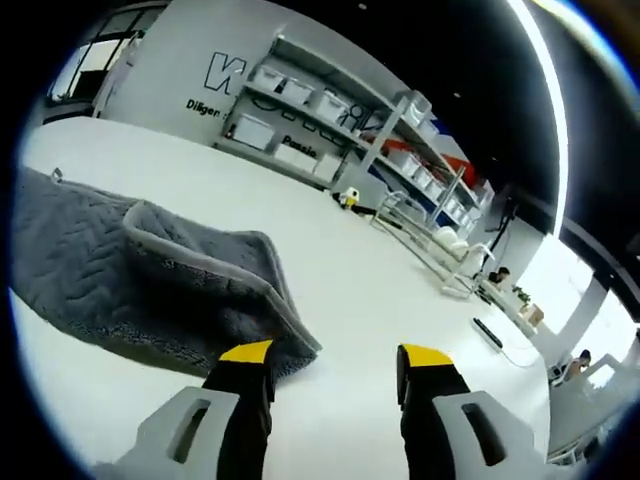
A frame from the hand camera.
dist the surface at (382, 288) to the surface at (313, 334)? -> ~19 cm
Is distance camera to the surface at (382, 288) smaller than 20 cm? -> nope
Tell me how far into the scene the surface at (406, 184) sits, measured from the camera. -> ~312 cm
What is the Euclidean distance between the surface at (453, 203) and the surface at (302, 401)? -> ~366 cm
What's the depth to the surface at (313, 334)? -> ~17 cm
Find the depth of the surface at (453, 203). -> ~304 cm
